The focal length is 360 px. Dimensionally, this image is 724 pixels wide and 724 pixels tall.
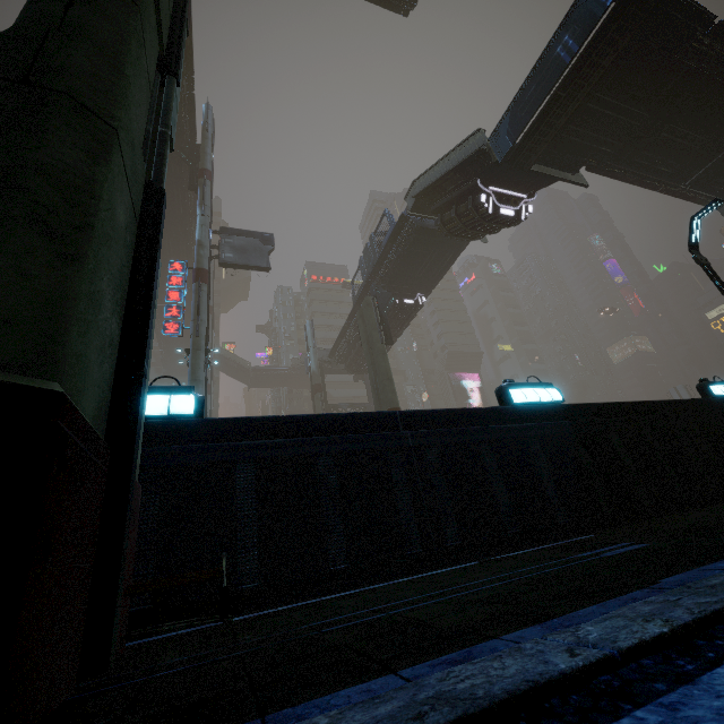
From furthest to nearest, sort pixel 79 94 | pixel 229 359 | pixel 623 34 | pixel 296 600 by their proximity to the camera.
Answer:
pixel 229 359, pixel 623 34, pixel 296 600, pixel 79 94

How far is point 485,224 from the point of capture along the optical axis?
18.8 metres

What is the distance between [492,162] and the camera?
16.0m

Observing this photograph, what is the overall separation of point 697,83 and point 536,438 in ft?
59.2

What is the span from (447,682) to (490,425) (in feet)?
15.5

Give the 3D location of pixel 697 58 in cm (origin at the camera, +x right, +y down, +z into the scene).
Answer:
(1241, -1124, 1339)

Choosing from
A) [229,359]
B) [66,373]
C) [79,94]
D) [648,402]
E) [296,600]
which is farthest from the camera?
[229,359]

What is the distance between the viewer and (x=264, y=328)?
7550 centimetres

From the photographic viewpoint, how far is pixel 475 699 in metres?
0.83

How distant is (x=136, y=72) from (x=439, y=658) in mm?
4342

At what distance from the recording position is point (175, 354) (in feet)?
170

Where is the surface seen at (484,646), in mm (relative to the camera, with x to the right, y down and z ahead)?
(426, 987, 1256)

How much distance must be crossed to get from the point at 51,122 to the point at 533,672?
3.08 m

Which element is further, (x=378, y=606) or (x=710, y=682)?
(x=378, y=606)

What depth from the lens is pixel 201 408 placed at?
14.0ft

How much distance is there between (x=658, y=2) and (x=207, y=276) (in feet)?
70.2

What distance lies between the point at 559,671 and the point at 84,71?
361 cm

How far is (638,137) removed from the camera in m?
15.8

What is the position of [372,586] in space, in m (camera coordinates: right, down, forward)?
(0.11, 2.33, 3.76)

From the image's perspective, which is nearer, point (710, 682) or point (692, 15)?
point (710, 682)

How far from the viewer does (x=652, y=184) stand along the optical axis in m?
19.4

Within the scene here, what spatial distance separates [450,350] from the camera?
75188mm

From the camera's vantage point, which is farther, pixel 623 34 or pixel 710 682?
pixel 623 34
